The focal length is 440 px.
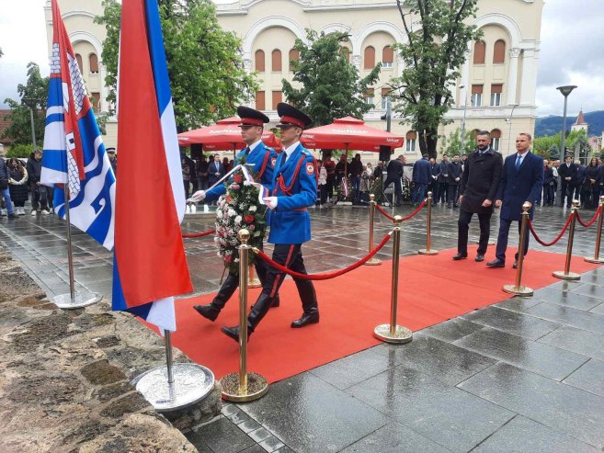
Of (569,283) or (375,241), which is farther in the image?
(375,241)

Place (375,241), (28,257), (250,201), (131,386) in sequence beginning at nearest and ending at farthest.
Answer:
(131,386) → (250,201) → (28,257) → (375,241)

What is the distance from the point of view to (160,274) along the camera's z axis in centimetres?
250

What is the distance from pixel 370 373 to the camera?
3.35m

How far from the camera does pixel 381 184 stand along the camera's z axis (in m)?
16.0

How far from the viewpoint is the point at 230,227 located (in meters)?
4.07

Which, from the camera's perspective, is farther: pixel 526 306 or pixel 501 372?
pixel 526 306

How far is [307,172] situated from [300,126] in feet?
1.43

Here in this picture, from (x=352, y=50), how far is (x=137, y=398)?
41447mm

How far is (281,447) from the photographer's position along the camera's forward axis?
8.05 feet

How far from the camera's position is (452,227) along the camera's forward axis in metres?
11.3

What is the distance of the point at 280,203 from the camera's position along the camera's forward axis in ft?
11.4

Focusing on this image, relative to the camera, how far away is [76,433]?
6.65ft

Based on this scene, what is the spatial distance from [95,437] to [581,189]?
1862 cm

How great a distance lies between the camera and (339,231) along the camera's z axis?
10556 mm

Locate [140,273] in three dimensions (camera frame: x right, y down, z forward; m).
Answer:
(-0.90, 0.26, 2.46)

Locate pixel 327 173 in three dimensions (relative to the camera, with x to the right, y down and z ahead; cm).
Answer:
(96, -199, 1656)

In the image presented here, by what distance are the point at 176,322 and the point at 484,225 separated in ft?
16.9

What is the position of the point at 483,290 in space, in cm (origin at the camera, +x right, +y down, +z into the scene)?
(228, 81, 558)

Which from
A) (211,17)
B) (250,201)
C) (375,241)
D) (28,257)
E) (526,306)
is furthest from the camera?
(211,17)

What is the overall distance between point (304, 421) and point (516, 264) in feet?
17.5

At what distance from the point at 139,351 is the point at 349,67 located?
66.0ft

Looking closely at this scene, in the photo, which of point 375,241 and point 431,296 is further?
point 375,241
